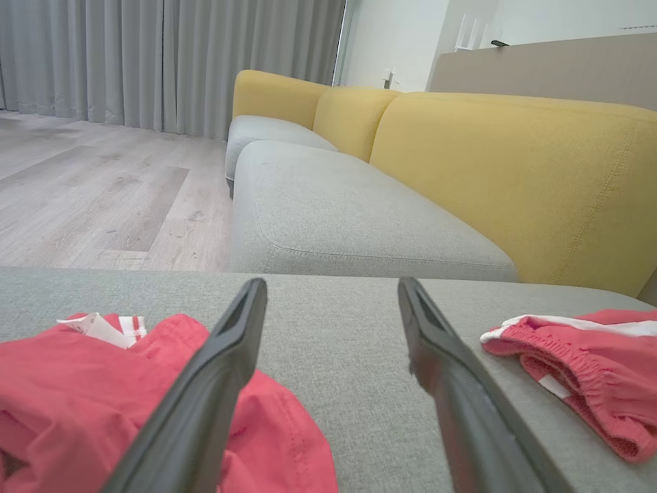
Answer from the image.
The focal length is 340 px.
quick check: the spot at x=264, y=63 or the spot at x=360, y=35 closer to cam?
The spot at x=360, y=35
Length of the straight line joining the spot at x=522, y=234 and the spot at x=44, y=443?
0.84 m
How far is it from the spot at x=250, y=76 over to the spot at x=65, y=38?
1.63 m
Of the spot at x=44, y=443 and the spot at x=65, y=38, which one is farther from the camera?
The spot at x=65, y=38
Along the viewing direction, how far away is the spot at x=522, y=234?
0.75 m
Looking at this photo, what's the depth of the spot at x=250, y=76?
2.50 m
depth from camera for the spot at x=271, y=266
0.54 m
